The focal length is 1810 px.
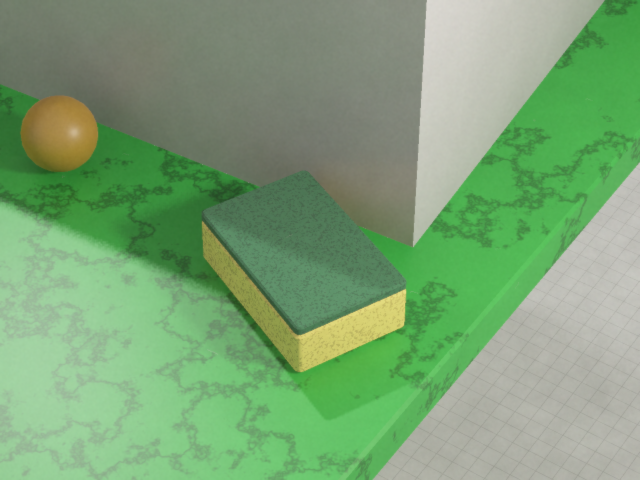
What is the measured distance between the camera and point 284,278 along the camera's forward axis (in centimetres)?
91.4

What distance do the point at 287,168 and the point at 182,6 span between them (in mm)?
107

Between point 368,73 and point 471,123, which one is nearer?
point 368,73

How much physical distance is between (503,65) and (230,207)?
0.178 m

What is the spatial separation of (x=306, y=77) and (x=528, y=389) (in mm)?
1005

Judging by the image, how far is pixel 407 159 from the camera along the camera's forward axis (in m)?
0.939

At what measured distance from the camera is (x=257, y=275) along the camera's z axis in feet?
3.002

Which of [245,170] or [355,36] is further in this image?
[245,170]

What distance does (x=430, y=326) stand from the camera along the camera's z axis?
937 millimetres

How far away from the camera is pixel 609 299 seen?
6.513 ft

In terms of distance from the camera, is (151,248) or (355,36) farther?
(151,248)

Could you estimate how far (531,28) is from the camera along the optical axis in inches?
40.46

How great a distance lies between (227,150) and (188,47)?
67 mm

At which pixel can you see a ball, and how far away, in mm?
[59,133], 992 mm

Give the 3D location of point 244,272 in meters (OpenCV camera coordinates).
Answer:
(-0.039, 0.017, 0.926)

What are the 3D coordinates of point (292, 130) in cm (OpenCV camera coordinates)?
(-1.5, -5.9, 97.1)

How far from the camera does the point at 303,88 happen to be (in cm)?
94.7

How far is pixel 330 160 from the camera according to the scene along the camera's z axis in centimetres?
97.0
